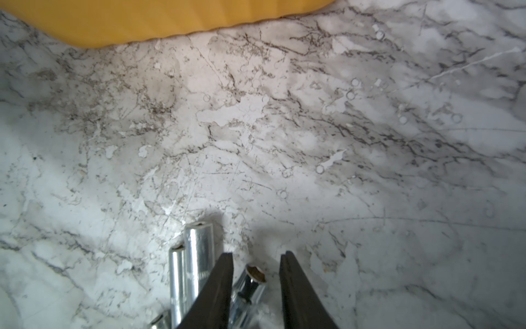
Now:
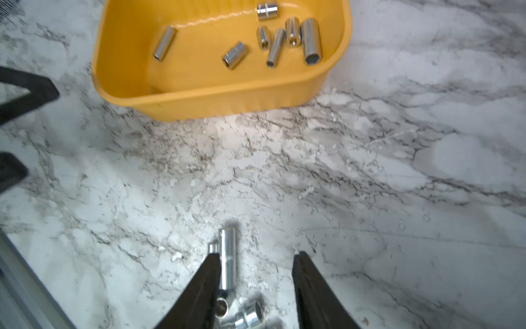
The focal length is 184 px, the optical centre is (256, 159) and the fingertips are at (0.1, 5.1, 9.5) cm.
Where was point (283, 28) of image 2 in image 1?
out of view
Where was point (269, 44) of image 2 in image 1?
out of view
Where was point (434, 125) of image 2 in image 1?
out of view
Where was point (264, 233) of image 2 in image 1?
[262, 229]
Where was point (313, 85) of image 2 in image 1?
out of view
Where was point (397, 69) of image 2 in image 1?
out of view
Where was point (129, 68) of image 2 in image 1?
out of view
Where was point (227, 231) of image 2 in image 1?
[199, 231]
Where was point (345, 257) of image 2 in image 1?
[394, 263]
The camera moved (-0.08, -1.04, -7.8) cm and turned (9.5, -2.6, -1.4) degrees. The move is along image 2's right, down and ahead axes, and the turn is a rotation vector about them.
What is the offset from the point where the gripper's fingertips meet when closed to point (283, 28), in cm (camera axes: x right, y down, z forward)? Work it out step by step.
Same point in image 1: out of view, so can't triangulate
Depth ~ 23.1 cm
Right of the camera ~ 3.4 cm
Down from the camera ~ -15.3 cm
From the fingertips = (right, down, depth) - fingertips = (3.4, -15.3, 23.1) - (0.1, 5.1, 9.5) = (3.3, -20.4, 13.6) cm
Is that point where the fingertips would close? no
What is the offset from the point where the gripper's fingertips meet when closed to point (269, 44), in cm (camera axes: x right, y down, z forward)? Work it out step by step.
Same point in image 1: out of view, so can't triangulate
Depth ~ 22.8 cm
Right of the camera ~ 1.6 cm
Down from the camera ~ -13.3 cm
From the fingertips = (right, down, depth) - fingertips = (1.6, -13.3, 22.8) - (0.1, 5.1, 9.5) = (1.5, -18.4, 13.3) cm
Is that point where the fingertips would close? no
